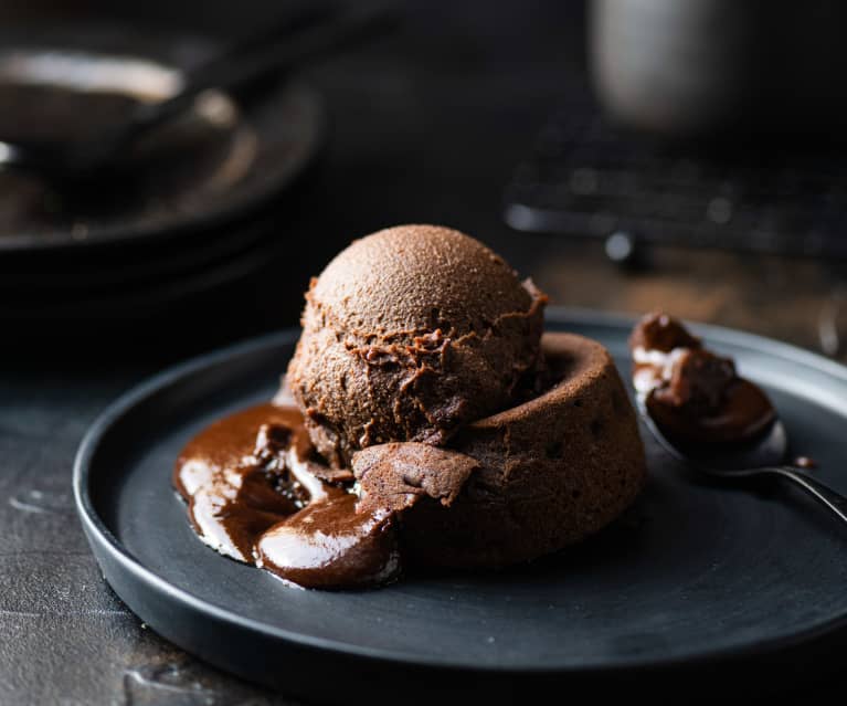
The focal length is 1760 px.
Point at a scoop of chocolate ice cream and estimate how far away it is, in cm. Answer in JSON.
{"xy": [412, 340], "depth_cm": 35.7}
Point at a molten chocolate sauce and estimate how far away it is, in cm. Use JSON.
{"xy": [282, 503], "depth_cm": 36.0}
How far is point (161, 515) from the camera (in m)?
0.364
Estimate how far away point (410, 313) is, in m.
0.360
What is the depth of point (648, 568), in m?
0.344
